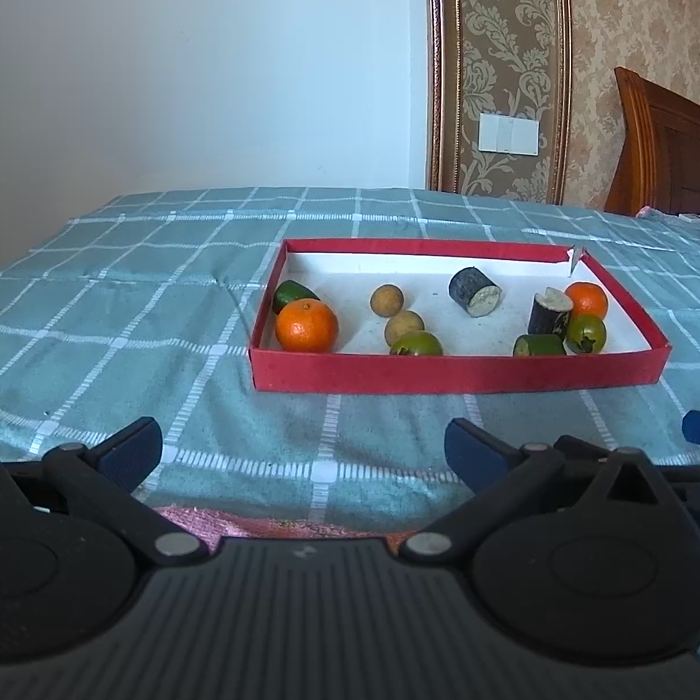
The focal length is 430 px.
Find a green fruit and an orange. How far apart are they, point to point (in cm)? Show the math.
Green fruit: pixel (416, 343), depth ≈ 26.0 cm
Orange: pixel (304, 324), depth ≈ 28.3 cm
Difference across the image ≈ 7.0 cm
Depth difference = 28.3 - 26.0 = 2.3 cm
Distance = √(difference across the image² + depth difference²) = √(7.0² + 2.3²) = 7.4 cm
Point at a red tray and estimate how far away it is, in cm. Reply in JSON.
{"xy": [639, 353], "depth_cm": 23.3}
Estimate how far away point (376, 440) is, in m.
0.235
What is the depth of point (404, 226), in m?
0.542
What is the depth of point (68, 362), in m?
0.303
